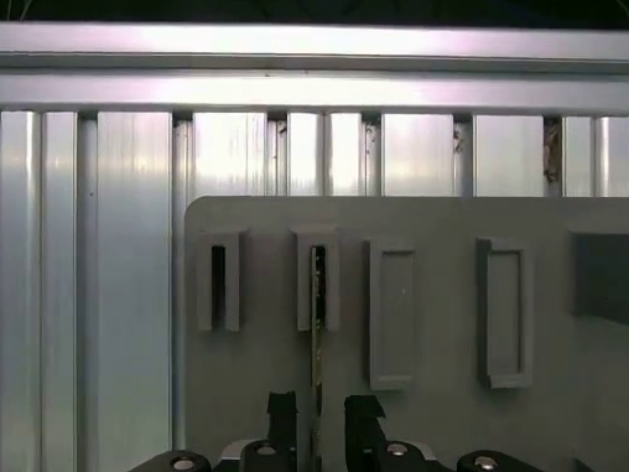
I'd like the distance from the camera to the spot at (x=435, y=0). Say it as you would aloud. One hundred six centimetres
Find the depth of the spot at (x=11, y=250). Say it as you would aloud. Twenty centimetres
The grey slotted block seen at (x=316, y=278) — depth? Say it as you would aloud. Eighteen centimetres
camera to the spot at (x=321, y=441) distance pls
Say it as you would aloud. Twenty centimetres
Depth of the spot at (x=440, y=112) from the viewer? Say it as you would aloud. Twenty-one centimetres
